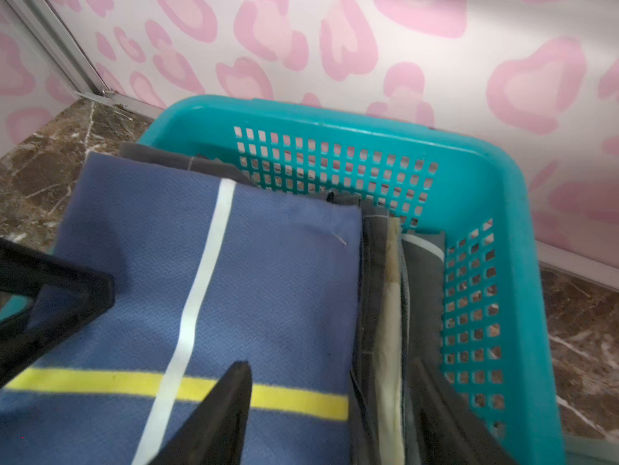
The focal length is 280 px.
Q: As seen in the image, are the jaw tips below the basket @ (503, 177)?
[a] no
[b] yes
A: b
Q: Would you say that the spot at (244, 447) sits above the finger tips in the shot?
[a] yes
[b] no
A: b
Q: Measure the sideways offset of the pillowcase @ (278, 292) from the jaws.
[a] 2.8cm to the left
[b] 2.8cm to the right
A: a
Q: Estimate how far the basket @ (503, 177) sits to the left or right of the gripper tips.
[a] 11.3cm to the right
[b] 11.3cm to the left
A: a
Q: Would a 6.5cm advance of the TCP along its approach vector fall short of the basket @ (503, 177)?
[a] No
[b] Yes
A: b
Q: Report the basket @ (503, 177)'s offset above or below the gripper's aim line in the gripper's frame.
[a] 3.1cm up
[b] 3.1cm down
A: a
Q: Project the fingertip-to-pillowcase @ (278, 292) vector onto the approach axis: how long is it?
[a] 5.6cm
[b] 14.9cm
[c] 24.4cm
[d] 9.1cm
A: a
